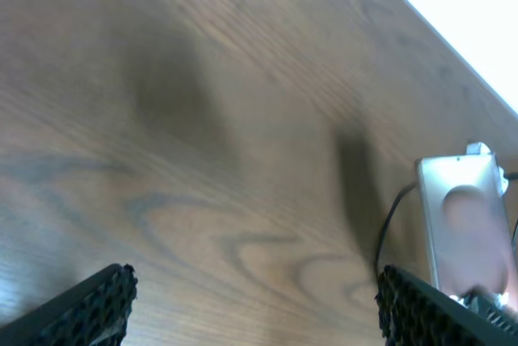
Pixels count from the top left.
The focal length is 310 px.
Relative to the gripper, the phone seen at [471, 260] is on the right.
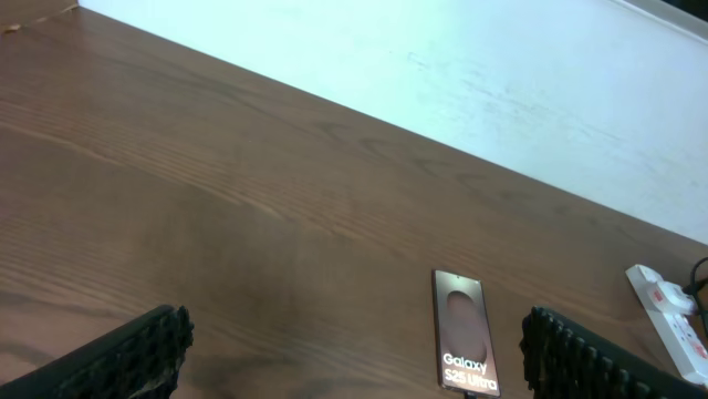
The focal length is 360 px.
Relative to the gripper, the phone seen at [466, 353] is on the right.
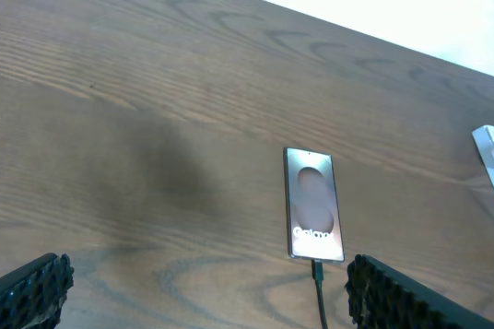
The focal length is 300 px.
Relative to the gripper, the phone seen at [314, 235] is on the right.
